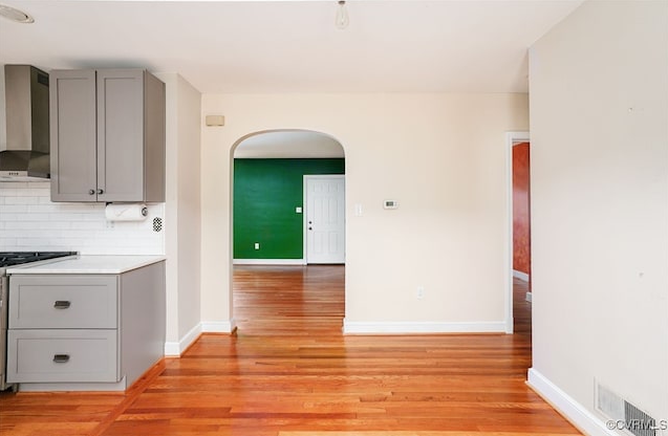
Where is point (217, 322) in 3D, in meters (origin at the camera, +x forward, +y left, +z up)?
(3.51, 1.14, -1.02)

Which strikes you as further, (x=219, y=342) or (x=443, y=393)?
(x=219, y=342)

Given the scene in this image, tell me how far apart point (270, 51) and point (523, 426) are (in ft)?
9.43

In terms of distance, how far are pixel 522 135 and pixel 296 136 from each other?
3.46 metres

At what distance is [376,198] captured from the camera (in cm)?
353

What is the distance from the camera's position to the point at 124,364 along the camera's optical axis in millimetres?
2387

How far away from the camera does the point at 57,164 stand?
266 centimetres

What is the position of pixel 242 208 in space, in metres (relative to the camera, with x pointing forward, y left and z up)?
(8.06, 2.06, 0.22)

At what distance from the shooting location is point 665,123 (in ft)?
4.84

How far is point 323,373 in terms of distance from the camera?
104 inches

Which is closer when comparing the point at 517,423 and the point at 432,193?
the point at 517,423

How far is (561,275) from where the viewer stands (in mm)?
2147

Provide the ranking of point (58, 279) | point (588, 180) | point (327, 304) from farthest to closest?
point (327, 304)
point (58, 279)
point (588, 180)

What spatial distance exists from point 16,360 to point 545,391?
135 inches

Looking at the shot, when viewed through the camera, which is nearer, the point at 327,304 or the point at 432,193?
the point at 432,193

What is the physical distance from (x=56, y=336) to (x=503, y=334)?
12.0ft

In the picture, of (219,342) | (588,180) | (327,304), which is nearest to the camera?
(588,180)

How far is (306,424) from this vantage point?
2004 mm

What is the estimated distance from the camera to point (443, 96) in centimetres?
350

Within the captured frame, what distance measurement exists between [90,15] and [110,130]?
815 millimetres

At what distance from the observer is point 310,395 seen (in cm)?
233

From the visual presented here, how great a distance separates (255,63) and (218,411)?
245 cm

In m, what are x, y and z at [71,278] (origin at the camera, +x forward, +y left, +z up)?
(2.34, 1.72, -0.40)
